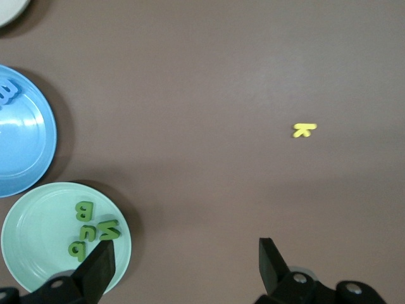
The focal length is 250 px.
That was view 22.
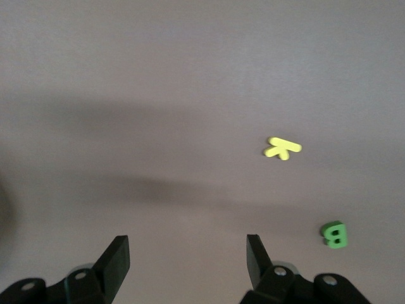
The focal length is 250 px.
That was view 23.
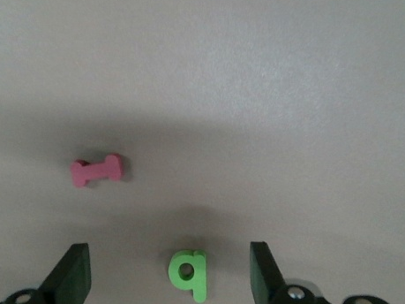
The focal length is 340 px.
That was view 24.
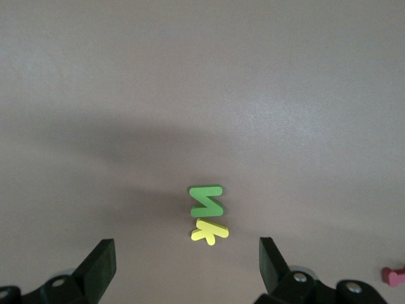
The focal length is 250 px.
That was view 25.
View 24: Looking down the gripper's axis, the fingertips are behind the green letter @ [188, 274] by 6 cm.
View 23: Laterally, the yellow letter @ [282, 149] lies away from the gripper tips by 9 cm to the right.
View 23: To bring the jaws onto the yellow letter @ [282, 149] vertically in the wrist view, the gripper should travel 5 cm up.
